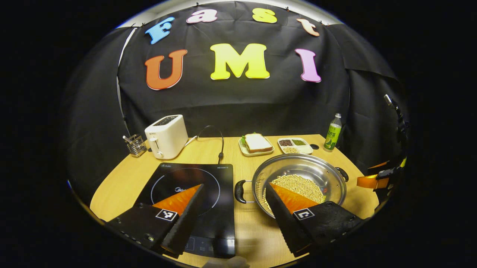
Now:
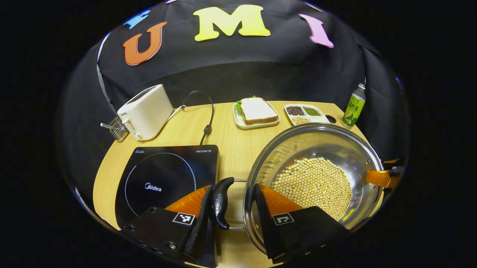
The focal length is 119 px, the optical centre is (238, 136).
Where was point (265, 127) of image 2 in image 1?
[263, 155]
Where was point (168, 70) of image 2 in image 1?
[185, 103]
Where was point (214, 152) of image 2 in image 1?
[231, 169]
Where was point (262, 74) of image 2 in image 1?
[261, 114]
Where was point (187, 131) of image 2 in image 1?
[203, 155]
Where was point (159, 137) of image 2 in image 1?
[178, 158]
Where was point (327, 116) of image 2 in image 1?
[311, 145]
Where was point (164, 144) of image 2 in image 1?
[186, 162]
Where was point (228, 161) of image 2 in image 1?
[237, 176]
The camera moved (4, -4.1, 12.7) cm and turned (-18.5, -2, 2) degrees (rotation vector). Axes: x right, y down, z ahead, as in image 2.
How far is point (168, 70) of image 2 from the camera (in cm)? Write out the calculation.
In image 1: (185, 103)
Lens distortion: too large to triangulate
Depth by eye ≈ 41.5 cm
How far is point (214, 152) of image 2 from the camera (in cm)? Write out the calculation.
In image 1: (231, 169)
Lens distortion: too large to triangulate
Depth by eye ≈ 24.2 cm
